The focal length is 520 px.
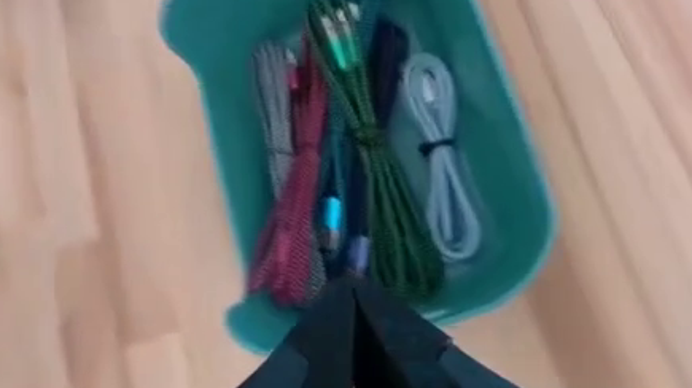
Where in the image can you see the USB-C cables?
(347,158)

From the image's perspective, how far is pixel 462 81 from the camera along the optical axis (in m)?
0.29

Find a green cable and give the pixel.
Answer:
[380,191]

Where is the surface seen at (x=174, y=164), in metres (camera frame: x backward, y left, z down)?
(-0.341, 0.115, -0.020)

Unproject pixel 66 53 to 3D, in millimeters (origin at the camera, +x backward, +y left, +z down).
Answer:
(-387, 215, -108)

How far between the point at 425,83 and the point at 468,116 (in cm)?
2.9

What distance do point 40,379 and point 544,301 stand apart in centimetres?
32.8

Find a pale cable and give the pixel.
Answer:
(446, 158)

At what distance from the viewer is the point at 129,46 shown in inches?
14.59

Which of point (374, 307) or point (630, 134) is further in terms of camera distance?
point (630, 134)

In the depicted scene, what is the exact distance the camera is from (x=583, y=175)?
0.27 metres

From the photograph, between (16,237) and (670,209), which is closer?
(670,209)

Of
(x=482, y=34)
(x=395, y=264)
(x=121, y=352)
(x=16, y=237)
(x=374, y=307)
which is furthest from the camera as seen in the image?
(x=16, y=237)

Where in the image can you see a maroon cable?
(295, 221)

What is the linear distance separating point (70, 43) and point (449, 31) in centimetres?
28.8

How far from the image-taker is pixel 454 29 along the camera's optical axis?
278 mm

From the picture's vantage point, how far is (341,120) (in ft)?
0.94

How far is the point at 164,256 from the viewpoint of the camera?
331 millimetres

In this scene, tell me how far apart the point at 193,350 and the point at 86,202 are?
0.443 feet

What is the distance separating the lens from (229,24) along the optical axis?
0.953 feet

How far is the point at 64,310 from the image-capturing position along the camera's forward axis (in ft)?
1.13
